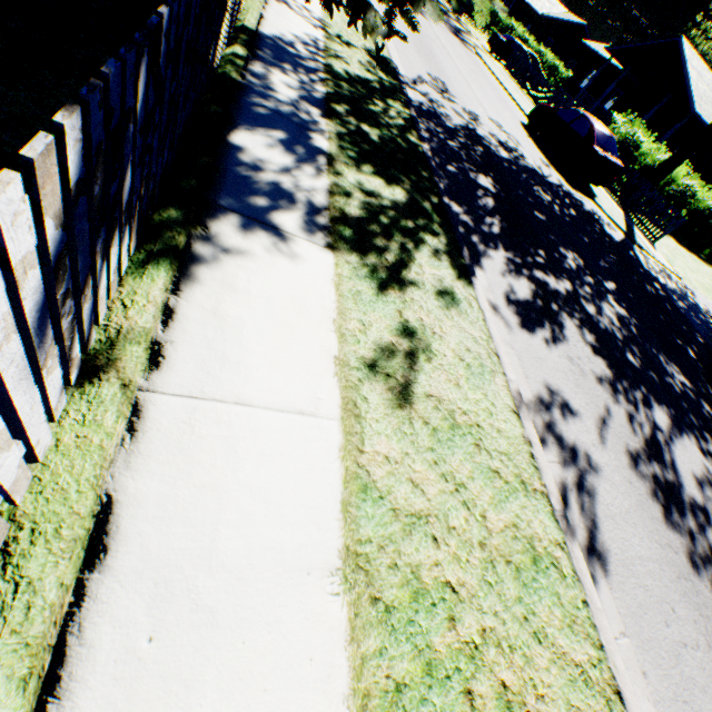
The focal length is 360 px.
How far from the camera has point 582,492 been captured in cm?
344

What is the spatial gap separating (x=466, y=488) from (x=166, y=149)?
3.28 meters

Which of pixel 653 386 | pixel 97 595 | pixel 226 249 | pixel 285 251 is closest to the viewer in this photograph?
pixel 97 595

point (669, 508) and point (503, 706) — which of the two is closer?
point (503, 706)

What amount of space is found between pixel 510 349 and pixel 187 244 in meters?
3.57

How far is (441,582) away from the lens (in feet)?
6.93

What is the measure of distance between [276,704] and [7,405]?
1552 mm

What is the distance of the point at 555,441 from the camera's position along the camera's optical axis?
12.1 ft

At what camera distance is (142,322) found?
208cm

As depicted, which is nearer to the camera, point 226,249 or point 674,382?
point 226,249

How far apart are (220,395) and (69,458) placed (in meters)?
0.73

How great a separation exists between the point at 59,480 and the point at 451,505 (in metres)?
2.19

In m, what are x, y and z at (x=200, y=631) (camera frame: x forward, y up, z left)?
(1.49, -1.15, 0.65)

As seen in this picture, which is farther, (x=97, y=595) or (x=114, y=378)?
(x=114, y=378)

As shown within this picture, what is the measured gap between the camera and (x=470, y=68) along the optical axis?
669 inches

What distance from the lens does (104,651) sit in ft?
4.35

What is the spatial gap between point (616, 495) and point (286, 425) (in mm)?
3620

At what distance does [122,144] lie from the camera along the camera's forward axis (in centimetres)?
160

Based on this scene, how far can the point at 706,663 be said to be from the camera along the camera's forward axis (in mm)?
2996

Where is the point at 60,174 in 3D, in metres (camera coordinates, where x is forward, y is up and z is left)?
(1.12, 0.57, 0.93)

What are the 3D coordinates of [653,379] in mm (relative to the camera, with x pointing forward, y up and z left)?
(6055, -407, -5061)

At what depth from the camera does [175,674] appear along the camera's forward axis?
138cm

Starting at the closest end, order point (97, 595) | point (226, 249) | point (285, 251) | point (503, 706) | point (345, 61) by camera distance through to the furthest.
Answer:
point (97, 595) < point (503, 706) < point (226, 249) < point (285, 251) < point (345, 61)
